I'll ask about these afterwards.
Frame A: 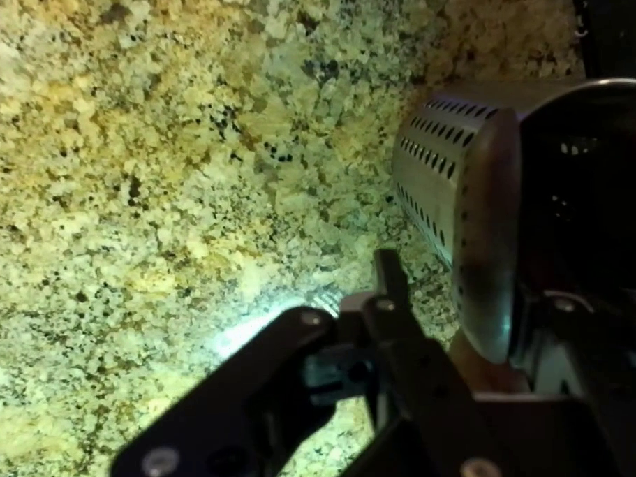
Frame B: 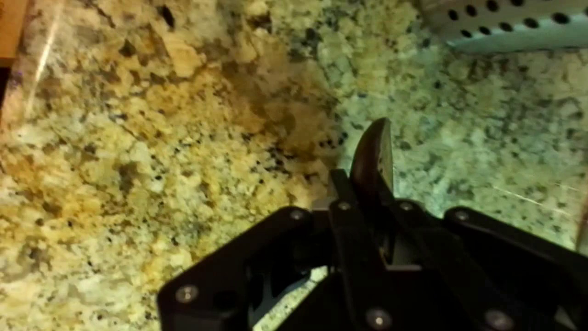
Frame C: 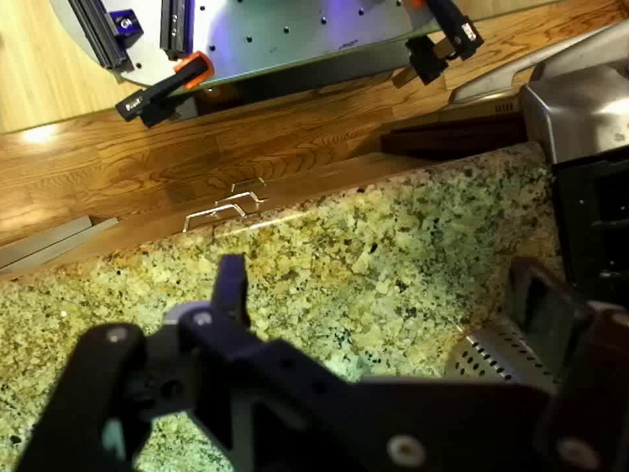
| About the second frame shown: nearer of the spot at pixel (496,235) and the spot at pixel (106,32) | the spot at pixel (496,235) |
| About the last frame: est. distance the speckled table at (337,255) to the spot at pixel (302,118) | 0.99 m |
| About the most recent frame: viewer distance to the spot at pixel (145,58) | 0.49 m |
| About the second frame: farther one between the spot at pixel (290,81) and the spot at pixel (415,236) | the spot at pixel (290,81) |
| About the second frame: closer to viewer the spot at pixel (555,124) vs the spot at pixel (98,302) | the spot at pixel (98,302) |
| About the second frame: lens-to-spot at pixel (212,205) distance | 0.23 m |
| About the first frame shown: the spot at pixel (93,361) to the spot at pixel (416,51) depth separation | 0.06 m |
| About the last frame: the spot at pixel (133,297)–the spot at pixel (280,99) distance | 1.03 m |
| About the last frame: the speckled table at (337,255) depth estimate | 0.53 m |
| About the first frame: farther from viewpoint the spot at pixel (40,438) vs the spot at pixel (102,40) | the spot at pixel (40,438) |
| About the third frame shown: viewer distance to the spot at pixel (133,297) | 0.53 m |
